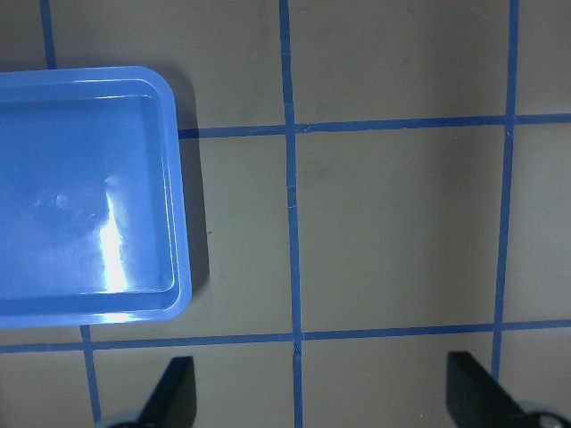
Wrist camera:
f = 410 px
<question>How much reach is still needed along the approach axis to get level with the tray located at (94,245) (inches)? Format: JSON</question>
<answer>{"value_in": 12.0}</answer>
<question>For alignment with the tray located at (94,245), is a rightward move of the end effector required? Format: JSON</question>
<answer>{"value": false}</answer>
